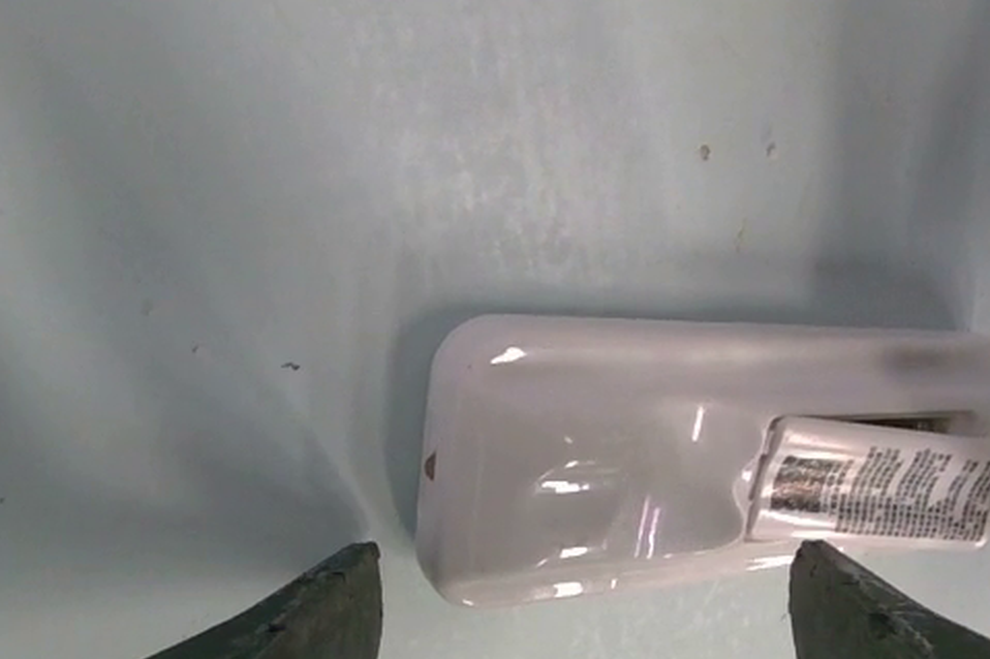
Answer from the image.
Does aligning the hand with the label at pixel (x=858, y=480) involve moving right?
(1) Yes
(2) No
(1)
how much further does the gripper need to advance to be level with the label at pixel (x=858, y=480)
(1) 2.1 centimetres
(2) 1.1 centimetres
(1)
